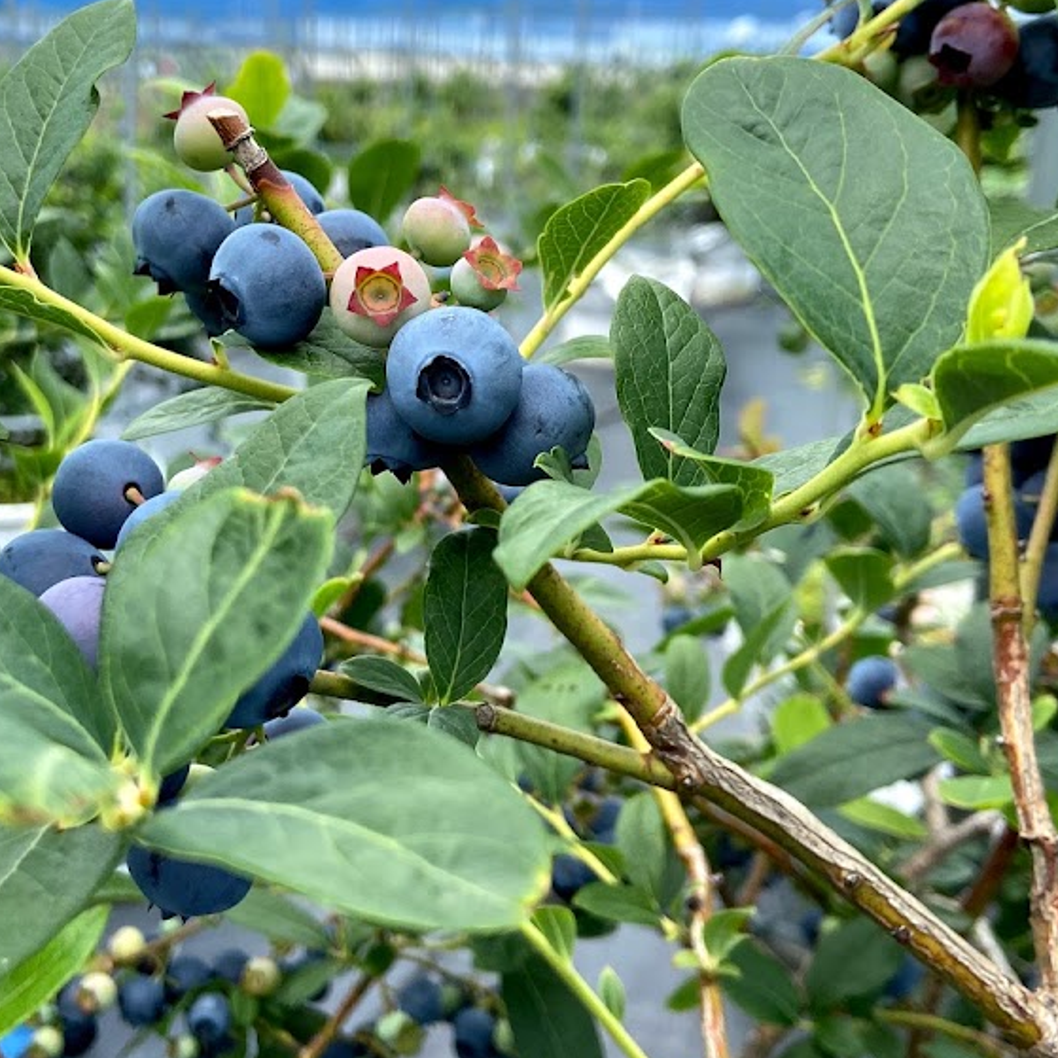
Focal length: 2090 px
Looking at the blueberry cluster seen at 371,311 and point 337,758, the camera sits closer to point 337,758.
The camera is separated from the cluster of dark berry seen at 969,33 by 38.3 cm.
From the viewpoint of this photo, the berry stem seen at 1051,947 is 32.9 cm away.
